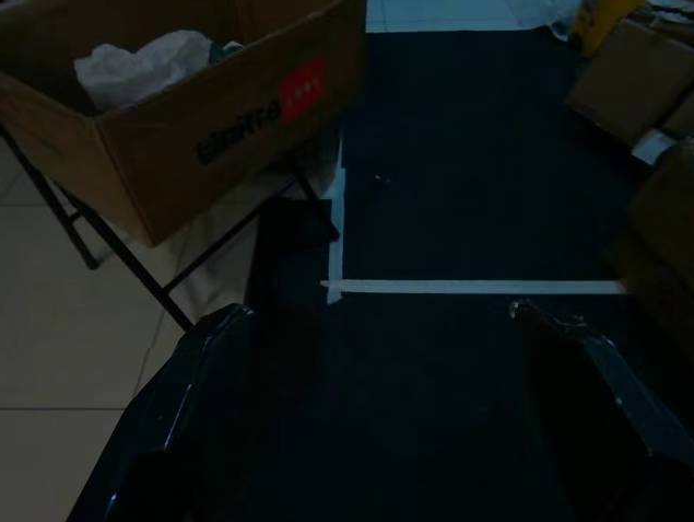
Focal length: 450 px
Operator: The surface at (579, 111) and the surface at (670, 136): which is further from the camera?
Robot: The surface at (579, 111).
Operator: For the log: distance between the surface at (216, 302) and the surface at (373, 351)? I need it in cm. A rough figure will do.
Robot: About 36 cm.
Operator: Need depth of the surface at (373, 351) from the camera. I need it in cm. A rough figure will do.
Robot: About 89 cm.
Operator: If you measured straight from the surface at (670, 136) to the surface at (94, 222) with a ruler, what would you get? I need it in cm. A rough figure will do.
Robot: About 127 cm.
